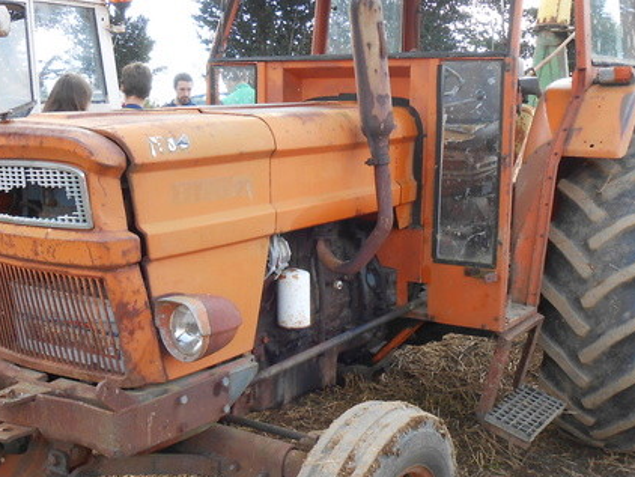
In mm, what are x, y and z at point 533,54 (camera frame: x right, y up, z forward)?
(843, 718, 3523)

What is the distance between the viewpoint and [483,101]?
119 inches

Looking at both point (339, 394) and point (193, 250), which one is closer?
point (193, 250)

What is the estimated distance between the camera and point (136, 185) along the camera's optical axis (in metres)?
2.11

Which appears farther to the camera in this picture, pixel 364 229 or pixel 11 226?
pixel 364 229

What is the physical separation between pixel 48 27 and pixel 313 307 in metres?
3.62

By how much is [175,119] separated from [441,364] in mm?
2833

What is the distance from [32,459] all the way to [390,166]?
5.32ft

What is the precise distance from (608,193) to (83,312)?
7.11 ft

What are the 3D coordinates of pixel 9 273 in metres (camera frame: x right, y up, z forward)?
(-0.84, -0.09, 2.36)

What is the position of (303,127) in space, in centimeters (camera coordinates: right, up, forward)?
(-4, 33, 260)

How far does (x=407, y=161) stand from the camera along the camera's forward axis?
3.09m

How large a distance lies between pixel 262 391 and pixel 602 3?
234 cm

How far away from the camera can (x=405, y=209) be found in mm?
3150

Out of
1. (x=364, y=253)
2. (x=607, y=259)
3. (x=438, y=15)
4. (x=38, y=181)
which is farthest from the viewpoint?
(x=438, y=15)

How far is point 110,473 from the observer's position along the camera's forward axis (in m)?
2.52

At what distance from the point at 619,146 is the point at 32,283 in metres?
2.25

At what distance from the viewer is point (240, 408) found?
8.76 feet

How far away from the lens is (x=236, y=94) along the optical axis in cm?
374

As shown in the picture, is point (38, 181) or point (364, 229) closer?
point (38, 181)

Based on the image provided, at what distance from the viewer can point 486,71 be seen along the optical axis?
301cm

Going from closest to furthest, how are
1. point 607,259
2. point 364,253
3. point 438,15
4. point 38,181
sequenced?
point 38,181
point 364,253
point 607,259
point 438,15

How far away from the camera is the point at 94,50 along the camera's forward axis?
6015mm
